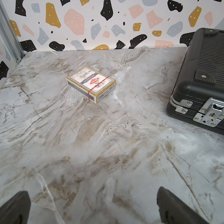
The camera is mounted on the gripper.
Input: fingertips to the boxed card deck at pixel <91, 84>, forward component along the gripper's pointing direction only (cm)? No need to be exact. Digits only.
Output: 20
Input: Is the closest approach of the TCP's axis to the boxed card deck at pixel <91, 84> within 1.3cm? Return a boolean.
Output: False
